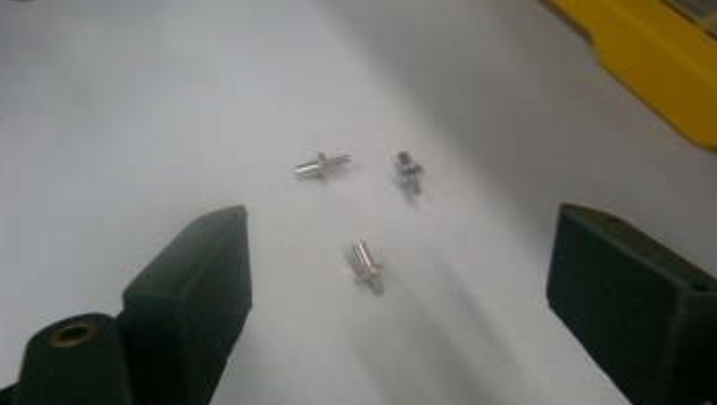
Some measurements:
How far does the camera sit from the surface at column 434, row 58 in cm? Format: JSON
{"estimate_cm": 18.7}
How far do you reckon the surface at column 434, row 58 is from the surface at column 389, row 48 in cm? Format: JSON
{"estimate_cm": 2.0}
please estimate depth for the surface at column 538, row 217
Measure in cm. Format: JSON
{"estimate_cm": 15.0}
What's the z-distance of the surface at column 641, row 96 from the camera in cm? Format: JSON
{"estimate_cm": 16.9}
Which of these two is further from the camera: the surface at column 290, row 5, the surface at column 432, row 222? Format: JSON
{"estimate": "surface at column 290, row 5"}
